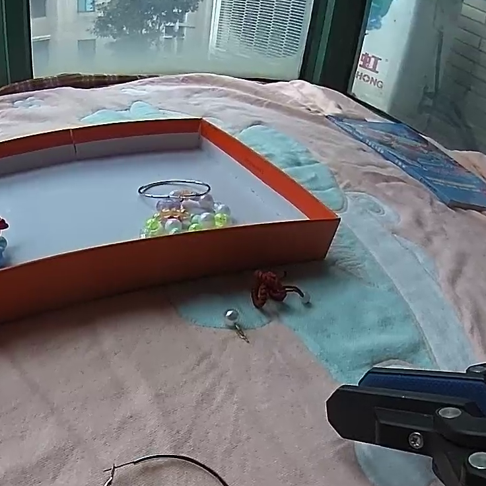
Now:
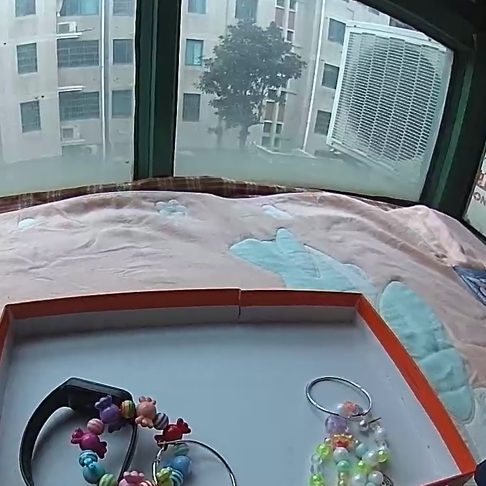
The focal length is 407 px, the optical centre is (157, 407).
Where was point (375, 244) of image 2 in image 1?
[238, 104]
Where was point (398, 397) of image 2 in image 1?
[248, 190]
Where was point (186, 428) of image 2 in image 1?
[4, 224]
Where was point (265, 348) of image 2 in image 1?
[100, 171]
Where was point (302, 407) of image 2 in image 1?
[133, 201]
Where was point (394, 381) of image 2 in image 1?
[243, 180]
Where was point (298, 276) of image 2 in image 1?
hidden
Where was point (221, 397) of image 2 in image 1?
[49, 208]
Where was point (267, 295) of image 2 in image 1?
[100, 129]
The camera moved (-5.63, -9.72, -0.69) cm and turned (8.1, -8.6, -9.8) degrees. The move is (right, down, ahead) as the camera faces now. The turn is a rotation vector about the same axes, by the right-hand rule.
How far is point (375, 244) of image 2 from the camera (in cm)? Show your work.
Same point in image 1: (238, 104)
Lens distortion: too large to triangulate
Depth by eye ≈ 46.6 cm
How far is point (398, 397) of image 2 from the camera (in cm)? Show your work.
Same point in image 1: (248, 190)
Lens distortion: too large to triangulate
Depth by eye ≈ 27.6 cm
